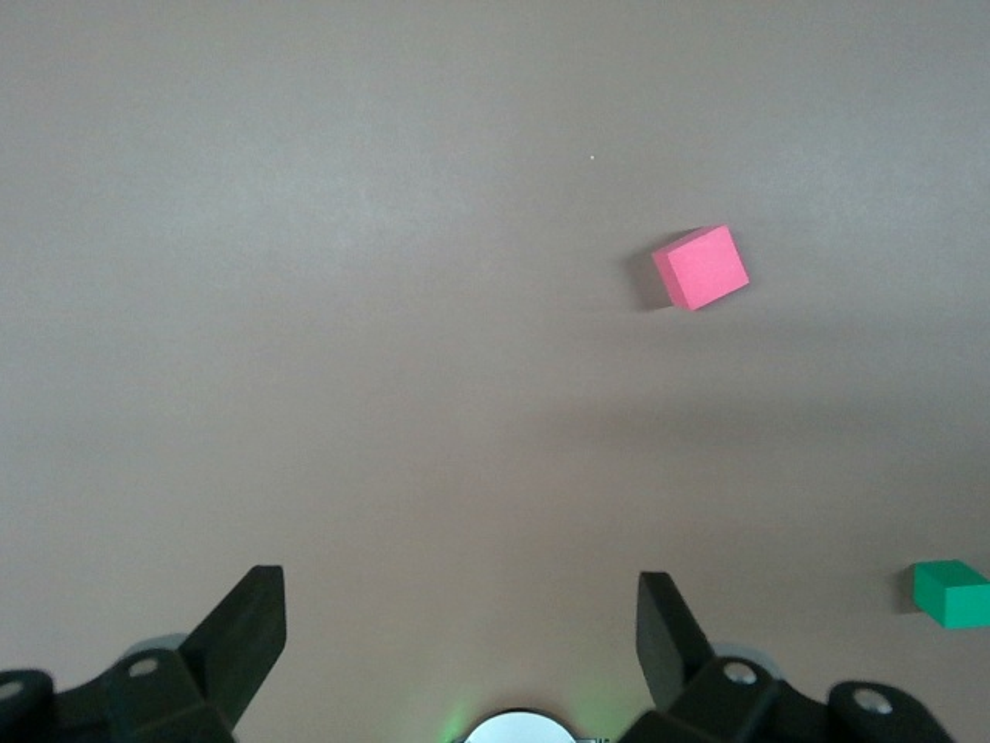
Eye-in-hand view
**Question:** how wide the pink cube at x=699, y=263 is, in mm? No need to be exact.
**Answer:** Looks like 69 millimeters.

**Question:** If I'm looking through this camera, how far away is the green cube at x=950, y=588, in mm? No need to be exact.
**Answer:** Approximately 628 millimeters.

